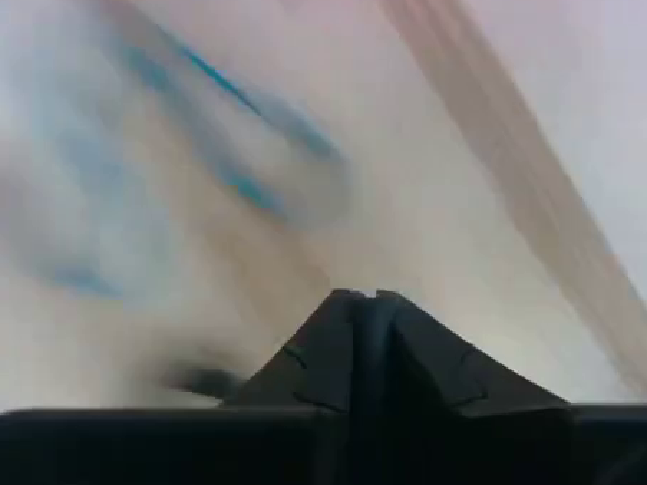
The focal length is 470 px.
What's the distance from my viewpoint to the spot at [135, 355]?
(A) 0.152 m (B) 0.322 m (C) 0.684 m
(A) 0.152 m

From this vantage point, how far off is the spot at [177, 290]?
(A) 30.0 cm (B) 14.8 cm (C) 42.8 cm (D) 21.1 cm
(B) 14.8 cm

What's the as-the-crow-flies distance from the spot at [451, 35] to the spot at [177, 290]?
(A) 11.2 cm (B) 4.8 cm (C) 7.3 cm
(A) 11.2 cm

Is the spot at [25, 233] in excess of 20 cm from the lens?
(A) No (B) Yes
(A) No

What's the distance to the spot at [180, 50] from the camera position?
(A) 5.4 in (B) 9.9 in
(A) 5.4 in

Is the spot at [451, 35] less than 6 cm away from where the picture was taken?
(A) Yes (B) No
(B) No

